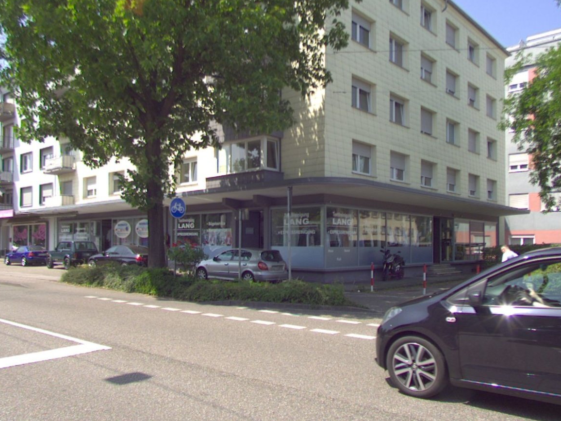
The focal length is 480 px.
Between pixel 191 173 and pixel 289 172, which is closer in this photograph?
pixel 289 172

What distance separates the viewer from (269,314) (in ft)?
37.4

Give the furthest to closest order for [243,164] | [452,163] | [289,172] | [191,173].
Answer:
[452,163] → [191,173] → [243,164] → [289,172]

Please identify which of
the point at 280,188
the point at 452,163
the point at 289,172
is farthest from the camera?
the point at 452,163

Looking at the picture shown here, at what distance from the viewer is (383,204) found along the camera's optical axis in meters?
22.9

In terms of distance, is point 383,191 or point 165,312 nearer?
point 165,312

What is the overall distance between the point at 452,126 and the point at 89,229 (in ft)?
79.6

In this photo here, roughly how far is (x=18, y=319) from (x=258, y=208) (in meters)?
12.3

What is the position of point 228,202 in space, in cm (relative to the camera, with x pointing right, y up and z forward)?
(-240, 34, 2231)

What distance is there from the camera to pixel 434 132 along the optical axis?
27.8m

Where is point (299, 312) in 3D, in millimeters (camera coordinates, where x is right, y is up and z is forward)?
(465, -2427, 11743)

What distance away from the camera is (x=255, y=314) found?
37.4 ft

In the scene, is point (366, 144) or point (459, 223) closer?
point (366, 144)

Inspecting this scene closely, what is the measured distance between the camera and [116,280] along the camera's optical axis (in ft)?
50.4

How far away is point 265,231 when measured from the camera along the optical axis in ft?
69.9

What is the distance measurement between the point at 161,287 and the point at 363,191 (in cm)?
870

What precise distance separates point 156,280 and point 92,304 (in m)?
1.89

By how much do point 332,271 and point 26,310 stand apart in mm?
11520

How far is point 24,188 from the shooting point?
1577 inches

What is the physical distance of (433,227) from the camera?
26.7 metres

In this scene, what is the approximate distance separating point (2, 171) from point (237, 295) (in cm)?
3913

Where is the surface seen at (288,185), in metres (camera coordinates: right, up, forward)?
(0.32, 0.91, 18.31)

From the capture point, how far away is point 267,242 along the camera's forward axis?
2614 cm
